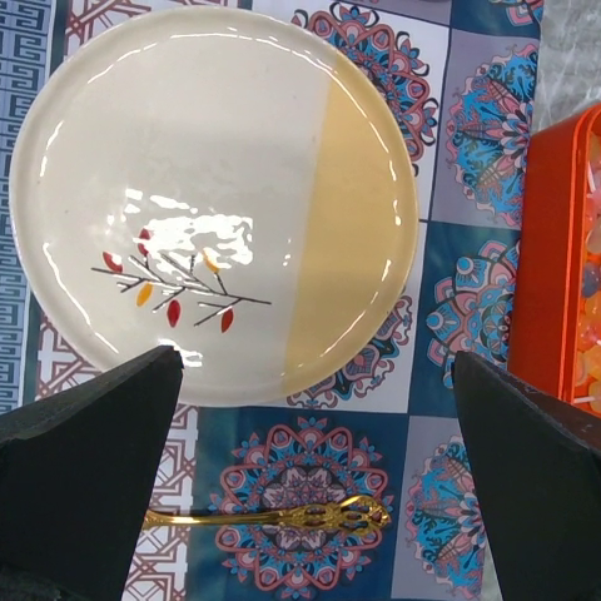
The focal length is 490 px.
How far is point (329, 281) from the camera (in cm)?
27.4
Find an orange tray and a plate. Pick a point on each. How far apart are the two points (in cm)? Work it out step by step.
Orange tray: pixel (552, 244), depth ≈ 27.0 cm
Plate: pixel (215, 203), depth ≈ 26.0 cm
Offset across the image ≈ 18.5 cm
Depth offset = 27.0 - 26.0 = 1.0 cm
Total distance = sqrt(offset across the image^2 + depth offset^2) = sqrt(18.5^2 + 1.0^2) = 18.5 cm
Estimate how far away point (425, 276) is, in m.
0.293
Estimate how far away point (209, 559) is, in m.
0.276
